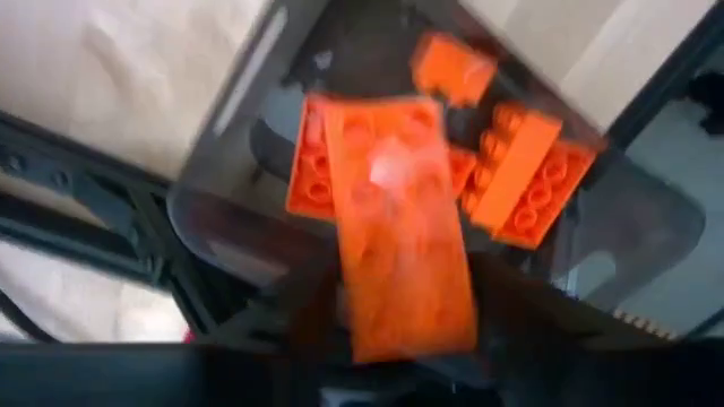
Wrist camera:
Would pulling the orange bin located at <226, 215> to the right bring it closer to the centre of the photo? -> Yes
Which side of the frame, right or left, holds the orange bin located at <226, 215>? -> Left
